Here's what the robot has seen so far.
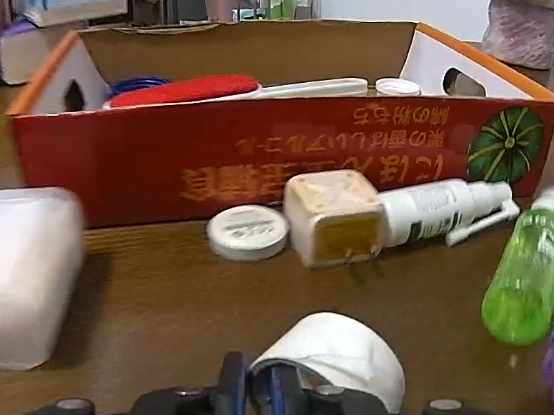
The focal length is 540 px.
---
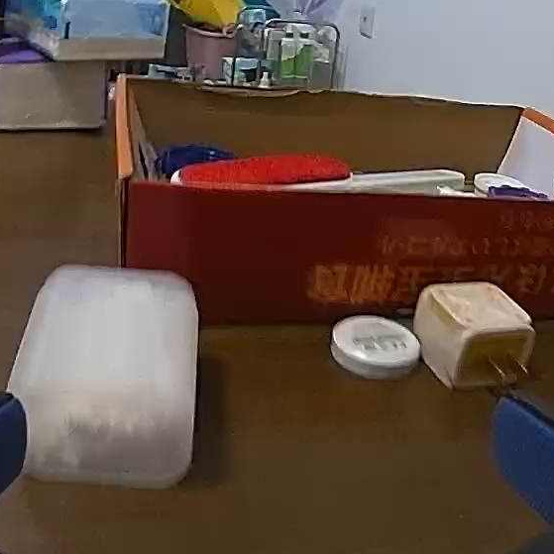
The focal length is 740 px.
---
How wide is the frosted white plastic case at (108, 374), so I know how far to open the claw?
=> about 6.1 centimetres
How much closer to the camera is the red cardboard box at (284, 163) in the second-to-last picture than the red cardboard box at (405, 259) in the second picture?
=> 5.7 centimetres
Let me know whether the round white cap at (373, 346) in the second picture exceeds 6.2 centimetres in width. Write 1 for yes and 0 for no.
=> 0
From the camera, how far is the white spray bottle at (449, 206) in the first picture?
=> about 27.0 centimetres
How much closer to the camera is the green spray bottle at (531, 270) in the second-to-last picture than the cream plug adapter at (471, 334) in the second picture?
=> 8.6 centimetres
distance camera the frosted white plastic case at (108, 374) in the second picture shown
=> about 23.0 centimetres
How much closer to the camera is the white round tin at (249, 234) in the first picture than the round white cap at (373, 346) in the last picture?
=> 5.1 centimetres
